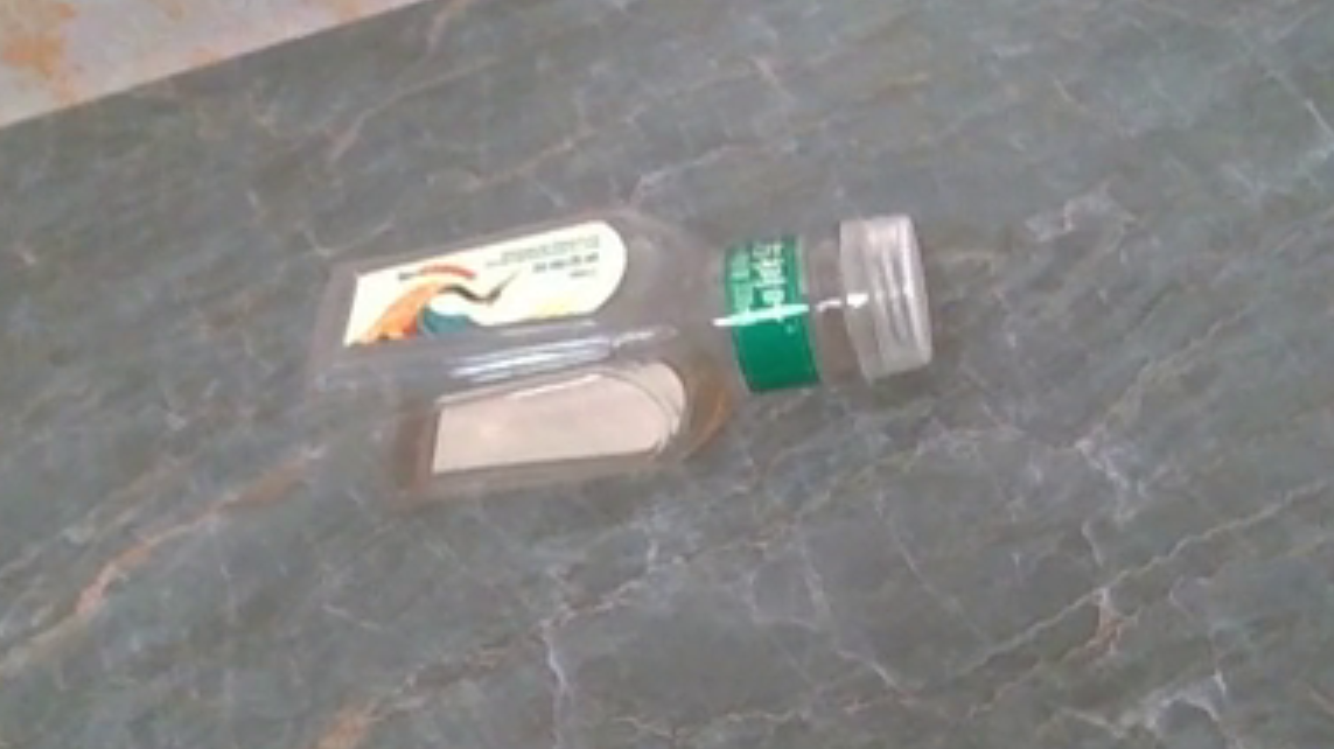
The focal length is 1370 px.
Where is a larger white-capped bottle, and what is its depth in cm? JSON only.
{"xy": [589, 344], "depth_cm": 34.4}
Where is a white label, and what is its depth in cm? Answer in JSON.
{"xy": [551, 274], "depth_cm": 35.2}
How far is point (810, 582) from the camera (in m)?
0.345
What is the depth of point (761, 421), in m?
0.380
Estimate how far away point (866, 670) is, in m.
0.325
